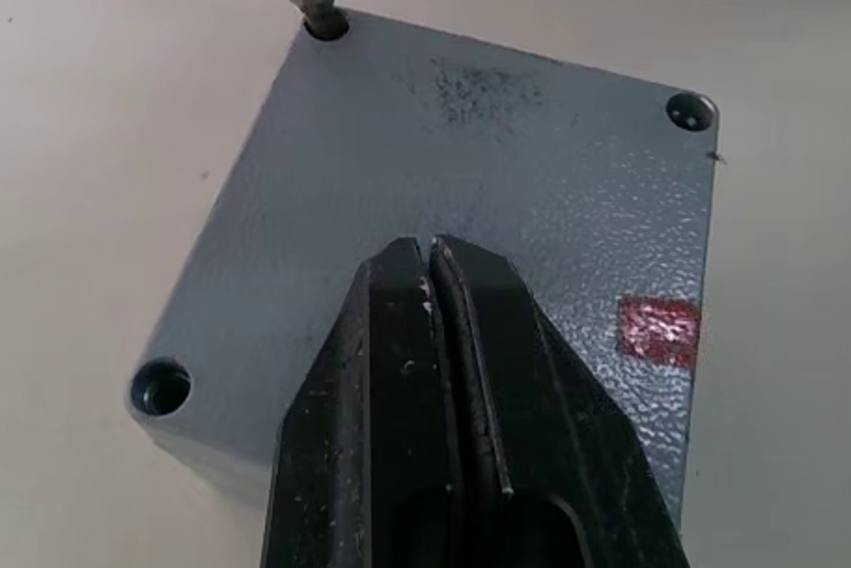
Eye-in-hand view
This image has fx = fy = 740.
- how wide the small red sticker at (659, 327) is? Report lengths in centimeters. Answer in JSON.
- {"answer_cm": 1.1}
